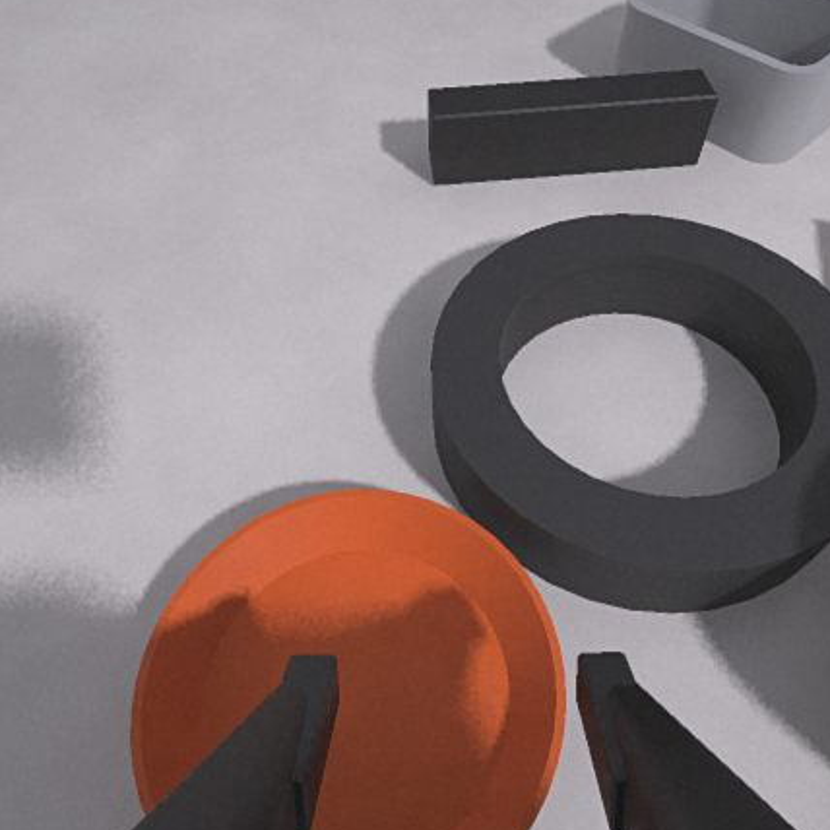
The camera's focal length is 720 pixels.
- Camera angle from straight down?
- 35 deg
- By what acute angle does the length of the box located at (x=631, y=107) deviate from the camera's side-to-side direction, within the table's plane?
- 5 deg
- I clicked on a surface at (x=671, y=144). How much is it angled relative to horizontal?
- 90 deg
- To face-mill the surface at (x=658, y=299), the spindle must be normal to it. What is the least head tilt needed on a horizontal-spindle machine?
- 0 deg
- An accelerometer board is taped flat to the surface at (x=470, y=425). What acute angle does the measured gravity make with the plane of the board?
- 90 deg
